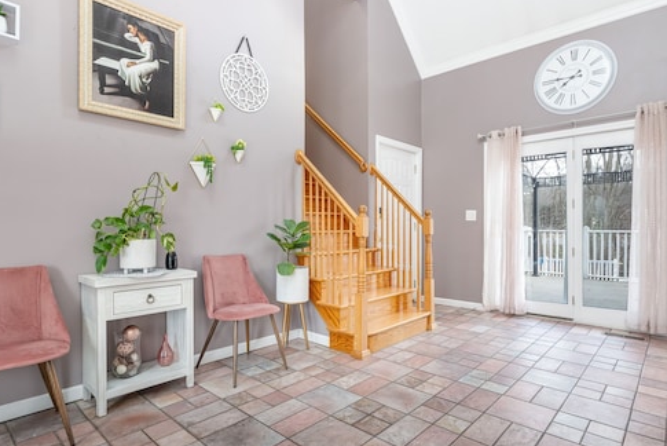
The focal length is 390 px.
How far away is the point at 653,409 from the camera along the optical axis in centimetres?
221

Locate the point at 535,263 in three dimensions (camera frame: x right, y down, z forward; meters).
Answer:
(2.44, 0.50, 4.62)

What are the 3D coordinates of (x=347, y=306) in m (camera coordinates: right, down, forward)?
(0.12, 0.72, 3.27)

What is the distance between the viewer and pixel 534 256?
463 cm

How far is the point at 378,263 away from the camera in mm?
4404

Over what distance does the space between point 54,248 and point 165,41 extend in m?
1.59

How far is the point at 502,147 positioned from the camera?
15.3ft

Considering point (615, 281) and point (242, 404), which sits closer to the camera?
point (242, 404)

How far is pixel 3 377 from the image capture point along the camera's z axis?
6.91 ft

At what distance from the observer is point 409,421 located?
2.05 meters

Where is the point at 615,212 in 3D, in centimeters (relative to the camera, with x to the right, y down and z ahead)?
(296, -10, 406)

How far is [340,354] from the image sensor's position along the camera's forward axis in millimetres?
3197

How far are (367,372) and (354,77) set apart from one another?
11.2 feet

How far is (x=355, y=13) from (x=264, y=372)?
415 centimetres

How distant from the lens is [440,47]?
17.3 ft

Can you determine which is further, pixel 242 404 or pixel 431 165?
pixel 431 165

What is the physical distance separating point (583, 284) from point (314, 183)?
3.17m

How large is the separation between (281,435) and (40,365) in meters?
1.25

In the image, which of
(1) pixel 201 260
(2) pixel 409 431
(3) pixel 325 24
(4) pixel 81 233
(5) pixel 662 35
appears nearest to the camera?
(2) pixel 409 431

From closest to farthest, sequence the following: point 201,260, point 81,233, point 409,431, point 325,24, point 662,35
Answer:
point 409,431 < point 81,233 < point 201,260 < point 662,35 < point 325,24

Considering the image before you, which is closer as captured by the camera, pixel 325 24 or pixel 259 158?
pixel 259 158

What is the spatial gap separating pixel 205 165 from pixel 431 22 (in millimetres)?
3714

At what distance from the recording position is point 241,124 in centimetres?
331
